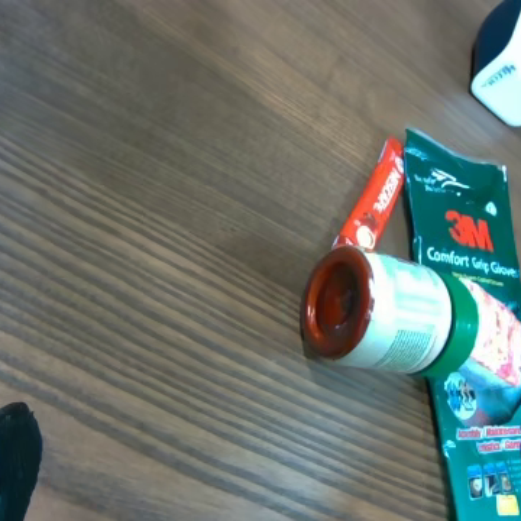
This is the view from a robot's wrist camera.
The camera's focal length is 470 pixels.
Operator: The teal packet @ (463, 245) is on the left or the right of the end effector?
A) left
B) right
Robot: B) right
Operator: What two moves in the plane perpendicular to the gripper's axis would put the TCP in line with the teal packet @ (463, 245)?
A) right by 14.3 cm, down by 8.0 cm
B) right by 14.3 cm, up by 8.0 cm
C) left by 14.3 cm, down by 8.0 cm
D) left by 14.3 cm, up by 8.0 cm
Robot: A) right by 14.3 cm, down by 8.0 cm
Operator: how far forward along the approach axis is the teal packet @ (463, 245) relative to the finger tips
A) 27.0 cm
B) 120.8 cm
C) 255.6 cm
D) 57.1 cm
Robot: A) 27.0 cm
